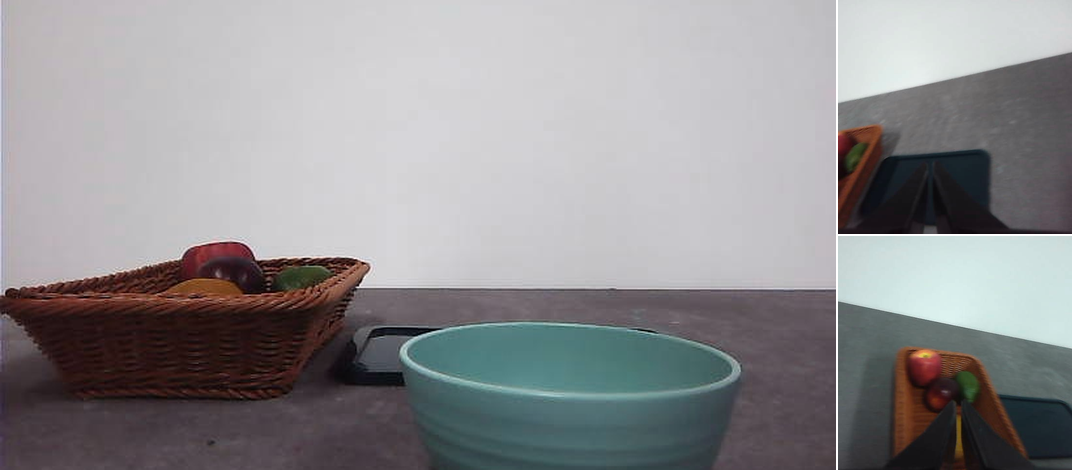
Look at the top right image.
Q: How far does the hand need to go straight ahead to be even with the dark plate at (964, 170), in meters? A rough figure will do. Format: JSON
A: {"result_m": 0.27}
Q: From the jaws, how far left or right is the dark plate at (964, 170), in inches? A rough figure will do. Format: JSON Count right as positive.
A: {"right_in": 3}
